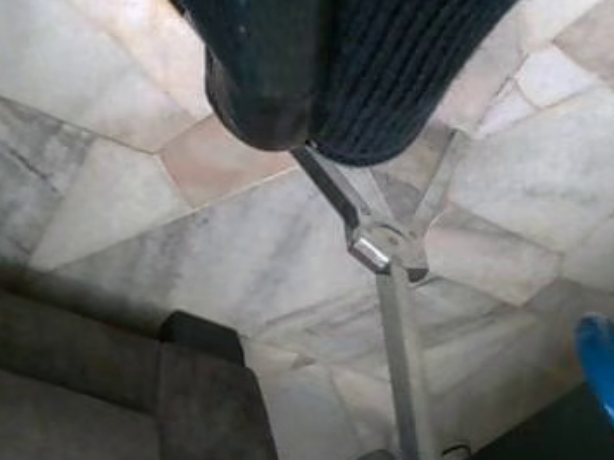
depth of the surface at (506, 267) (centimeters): 112.3
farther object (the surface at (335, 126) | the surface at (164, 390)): surface at (164, 390)
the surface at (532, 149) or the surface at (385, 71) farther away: surface at (532, 149)
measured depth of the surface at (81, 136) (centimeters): 86.1
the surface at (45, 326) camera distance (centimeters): 91.1
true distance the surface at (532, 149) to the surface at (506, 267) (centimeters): 24.3
